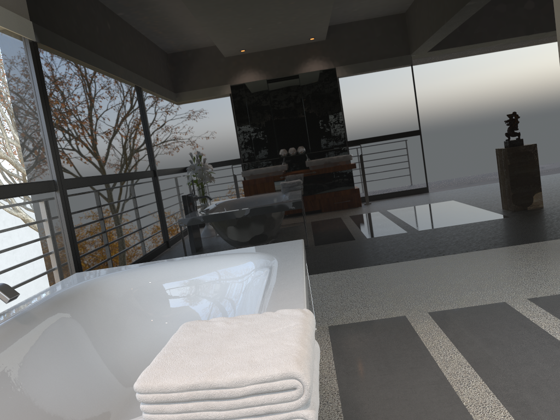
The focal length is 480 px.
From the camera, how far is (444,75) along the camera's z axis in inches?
147

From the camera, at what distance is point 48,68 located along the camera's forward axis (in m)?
3.85

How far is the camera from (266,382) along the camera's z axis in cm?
79

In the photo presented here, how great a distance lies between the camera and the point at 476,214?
151 inches

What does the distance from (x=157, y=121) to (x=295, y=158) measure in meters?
1.13

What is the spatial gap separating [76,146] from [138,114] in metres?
0.58

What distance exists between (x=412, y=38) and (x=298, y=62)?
89 cm

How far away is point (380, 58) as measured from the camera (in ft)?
12.3

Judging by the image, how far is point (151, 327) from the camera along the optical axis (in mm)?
2504

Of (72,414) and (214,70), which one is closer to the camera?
(72,414)

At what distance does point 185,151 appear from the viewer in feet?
12.7

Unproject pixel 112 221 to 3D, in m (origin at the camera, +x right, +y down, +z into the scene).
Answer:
(-1.37, 0.14, 3.96)

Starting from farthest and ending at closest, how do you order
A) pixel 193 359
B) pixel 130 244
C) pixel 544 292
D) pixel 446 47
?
1. pixel 130 244
2. pixel 446 47
3. pixel 544 292
4. pixel 193 359

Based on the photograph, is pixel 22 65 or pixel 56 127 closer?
pixel 56 127

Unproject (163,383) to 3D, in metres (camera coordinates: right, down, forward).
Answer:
(-0.20, 0.30, 0.81)

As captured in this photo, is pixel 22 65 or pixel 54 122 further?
pixel 22 65

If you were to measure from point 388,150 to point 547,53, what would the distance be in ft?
4.55

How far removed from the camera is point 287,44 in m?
3.75

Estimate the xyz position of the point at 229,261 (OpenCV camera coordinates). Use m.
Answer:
(-0.27, 0.30, 2.55)

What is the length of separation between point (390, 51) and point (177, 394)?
3440 millimetres

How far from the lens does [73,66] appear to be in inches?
151

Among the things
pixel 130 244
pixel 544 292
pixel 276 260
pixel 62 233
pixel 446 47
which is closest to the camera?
pixel 276 260

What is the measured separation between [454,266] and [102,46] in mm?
3169
